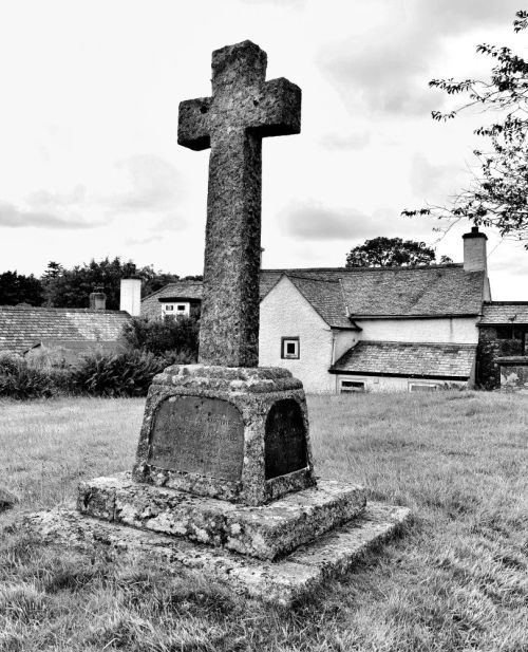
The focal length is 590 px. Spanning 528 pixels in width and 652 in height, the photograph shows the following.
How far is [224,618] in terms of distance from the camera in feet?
10.5

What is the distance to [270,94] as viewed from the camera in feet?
15.7

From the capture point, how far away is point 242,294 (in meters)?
4.75

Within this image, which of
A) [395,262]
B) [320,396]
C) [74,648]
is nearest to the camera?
[74,648]

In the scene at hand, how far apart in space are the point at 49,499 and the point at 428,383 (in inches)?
862

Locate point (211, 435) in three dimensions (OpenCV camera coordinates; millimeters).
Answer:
(-400, 840, 4480)

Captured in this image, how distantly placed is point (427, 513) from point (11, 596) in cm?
331

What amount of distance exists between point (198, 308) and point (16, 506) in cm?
2733

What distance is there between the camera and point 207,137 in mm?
5223

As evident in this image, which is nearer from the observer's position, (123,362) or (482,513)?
(482,513)

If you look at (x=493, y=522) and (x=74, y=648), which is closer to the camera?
(x=74, y=648)

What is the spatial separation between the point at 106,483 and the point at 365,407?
8.58 meters

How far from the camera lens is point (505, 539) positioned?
15.0 ft

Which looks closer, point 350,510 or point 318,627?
point 318,627

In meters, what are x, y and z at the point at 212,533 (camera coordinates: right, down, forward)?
(-0.35, 1.41, 3.98)

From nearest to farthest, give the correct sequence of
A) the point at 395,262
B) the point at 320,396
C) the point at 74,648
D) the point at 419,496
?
1. the point at 74,648
2. the point at 419,496
3. the point at 320,396
4. the point at 395,262

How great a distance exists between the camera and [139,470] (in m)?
4.81

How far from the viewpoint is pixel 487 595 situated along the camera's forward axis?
145 inches

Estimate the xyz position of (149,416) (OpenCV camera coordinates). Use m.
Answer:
(-0.95, 0.75, 4.84)

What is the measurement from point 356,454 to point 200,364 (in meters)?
3.26

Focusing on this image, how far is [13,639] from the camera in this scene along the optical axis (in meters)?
3.03

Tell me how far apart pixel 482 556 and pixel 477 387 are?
23.1 metres

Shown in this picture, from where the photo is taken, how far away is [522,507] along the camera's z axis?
17.3 ft
